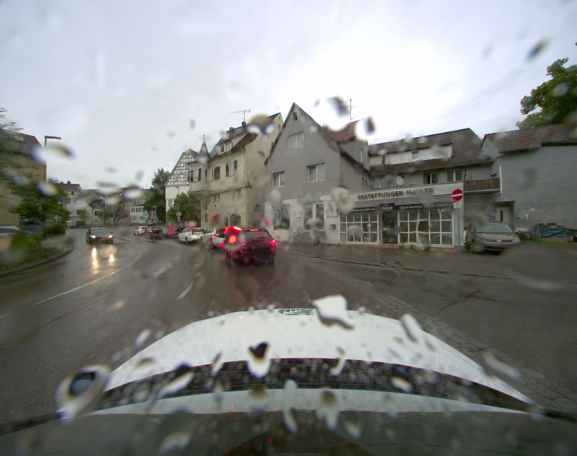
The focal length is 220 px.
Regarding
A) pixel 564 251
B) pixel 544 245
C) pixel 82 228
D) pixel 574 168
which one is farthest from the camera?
pixel 82 228

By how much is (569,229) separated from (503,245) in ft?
35.9

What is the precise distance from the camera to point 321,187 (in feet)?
54.7

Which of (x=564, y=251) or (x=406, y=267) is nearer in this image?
(x=406, y=267)

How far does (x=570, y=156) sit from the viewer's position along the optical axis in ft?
52.9

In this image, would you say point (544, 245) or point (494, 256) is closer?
point (494, 256)

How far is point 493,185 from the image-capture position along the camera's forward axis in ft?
60.0

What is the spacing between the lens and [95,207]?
66.9 metres

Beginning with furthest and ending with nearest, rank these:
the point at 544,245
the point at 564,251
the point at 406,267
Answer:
1. the point at 544,245
2. the point at 564,251
3. the point at 406,267

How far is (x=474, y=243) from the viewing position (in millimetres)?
12179

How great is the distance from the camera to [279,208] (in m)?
19.6

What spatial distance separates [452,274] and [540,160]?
18700 mm

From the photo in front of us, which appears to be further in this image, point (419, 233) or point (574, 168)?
point (574, 168)

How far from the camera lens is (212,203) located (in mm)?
26588

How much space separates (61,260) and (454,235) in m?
20.5

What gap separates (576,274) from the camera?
695cm

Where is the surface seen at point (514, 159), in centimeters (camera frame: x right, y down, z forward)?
(1816, -540, 1766)

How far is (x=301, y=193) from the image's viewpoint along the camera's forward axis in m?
17.8

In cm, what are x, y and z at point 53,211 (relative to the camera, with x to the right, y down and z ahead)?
(-1369, -88, 1239)

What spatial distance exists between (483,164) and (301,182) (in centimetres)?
1662

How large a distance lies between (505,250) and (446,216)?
9.74 feet

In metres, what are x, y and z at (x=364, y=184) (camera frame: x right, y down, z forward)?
(7.25, -4.18, 21.61)

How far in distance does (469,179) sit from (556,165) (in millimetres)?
5157
